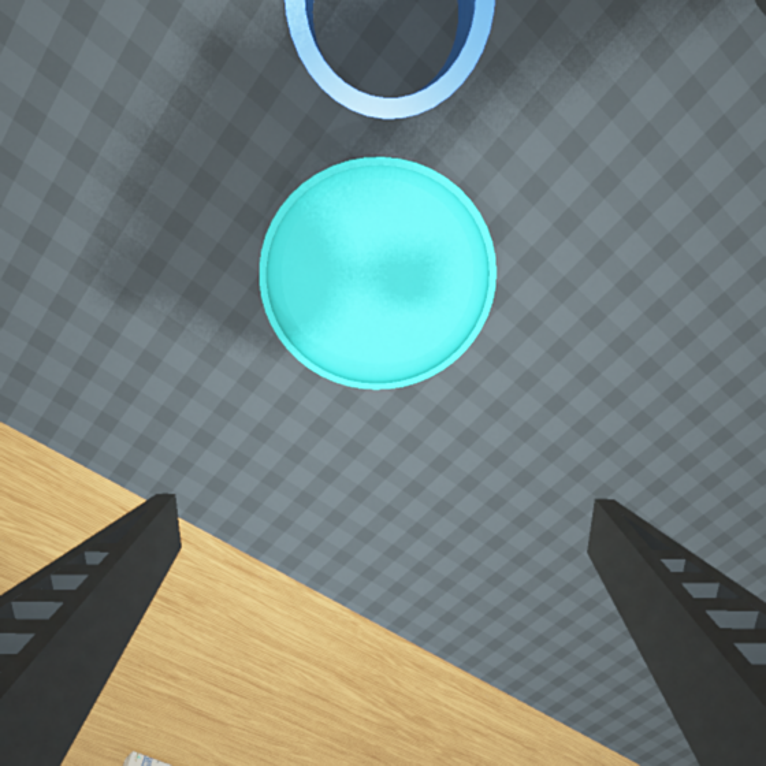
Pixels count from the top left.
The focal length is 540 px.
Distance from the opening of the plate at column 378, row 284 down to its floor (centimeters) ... 0.9
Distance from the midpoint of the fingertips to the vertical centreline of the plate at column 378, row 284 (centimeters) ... 1.0
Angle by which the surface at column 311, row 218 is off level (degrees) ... 1
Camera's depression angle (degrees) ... 63
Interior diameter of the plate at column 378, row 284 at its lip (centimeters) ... 13.8
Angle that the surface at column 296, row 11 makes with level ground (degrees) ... 0
